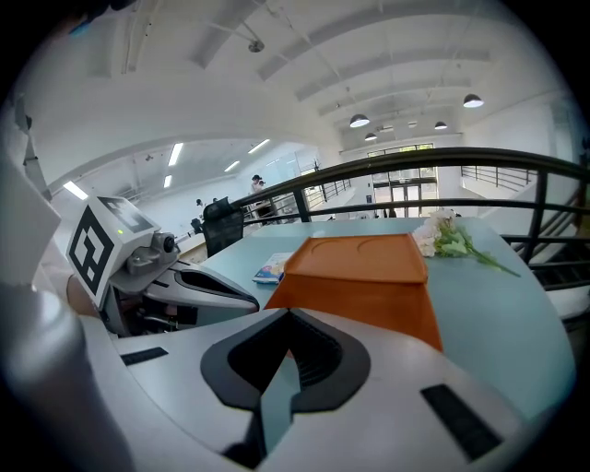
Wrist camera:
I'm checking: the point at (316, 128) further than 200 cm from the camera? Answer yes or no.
Yes.
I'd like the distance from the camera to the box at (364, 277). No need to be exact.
20 cm.
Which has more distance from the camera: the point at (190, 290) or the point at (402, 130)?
The point at (402, 130).
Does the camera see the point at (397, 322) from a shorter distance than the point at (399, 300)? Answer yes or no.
Yes.
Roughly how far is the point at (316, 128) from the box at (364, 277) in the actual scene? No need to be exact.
505 cm.
